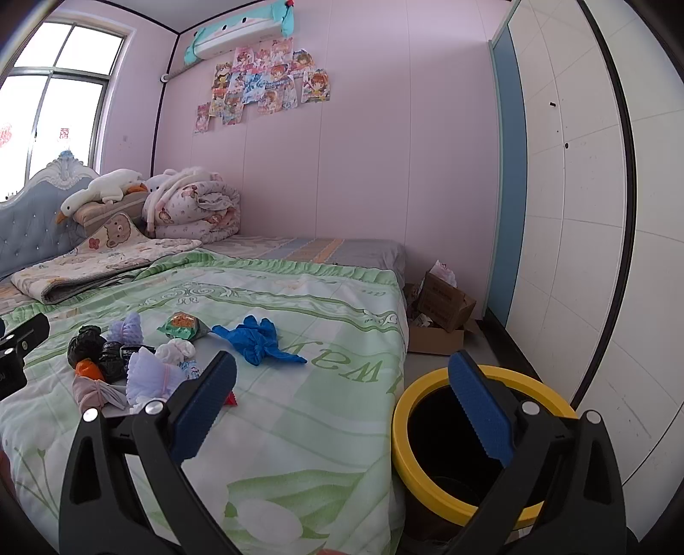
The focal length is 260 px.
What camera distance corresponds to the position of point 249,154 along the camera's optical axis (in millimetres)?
1716

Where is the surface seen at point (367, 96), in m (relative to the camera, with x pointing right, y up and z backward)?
(0.158, 1.202, -1.439)

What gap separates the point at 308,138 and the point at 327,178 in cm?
31.9

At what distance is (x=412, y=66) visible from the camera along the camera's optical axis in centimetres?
130.5

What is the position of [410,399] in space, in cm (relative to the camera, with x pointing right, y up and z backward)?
(8.3, -15.3, -29.6)

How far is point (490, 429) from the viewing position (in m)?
0.066

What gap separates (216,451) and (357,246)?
1.302 metres

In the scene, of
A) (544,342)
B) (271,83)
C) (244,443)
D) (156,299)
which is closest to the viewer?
(244,443)

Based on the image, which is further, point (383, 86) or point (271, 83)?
point (271, 83)

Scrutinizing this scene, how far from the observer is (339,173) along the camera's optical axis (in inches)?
64.13

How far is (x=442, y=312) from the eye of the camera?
1386 millimetres

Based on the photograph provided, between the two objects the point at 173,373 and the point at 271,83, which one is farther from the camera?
the point at 271,83

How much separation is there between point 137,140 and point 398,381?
2.822m

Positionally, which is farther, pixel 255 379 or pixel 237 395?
pixel 255 379

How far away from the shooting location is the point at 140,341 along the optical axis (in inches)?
12.32

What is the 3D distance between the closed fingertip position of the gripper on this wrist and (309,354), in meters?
0.270

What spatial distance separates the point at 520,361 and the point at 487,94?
1.645 metres

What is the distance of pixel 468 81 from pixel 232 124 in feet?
5.800

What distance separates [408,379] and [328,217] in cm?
112.8

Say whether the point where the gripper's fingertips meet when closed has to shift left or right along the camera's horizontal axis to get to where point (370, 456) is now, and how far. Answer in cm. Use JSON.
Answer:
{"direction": "right", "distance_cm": 2.5}

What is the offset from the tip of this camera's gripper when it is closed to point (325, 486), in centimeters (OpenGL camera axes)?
(-1.6, -14.2, -4.1)

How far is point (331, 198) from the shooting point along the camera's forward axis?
168.3cm

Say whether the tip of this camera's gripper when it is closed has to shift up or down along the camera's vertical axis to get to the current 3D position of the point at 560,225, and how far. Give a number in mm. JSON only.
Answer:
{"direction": "up", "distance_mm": 238}

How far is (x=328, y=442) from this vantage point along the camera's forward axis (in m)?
0.224

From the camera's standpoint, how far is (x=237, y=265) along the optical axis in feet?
3.098

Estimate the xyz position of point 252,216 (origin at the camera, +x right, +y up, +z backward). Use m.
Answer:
(-0.678, 0.452, -1.836)

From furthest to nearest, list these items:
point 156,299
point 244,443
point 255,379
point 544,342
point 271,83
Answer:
point 271,83
point 544,342
point 156,299
point 255,379
point 244,443
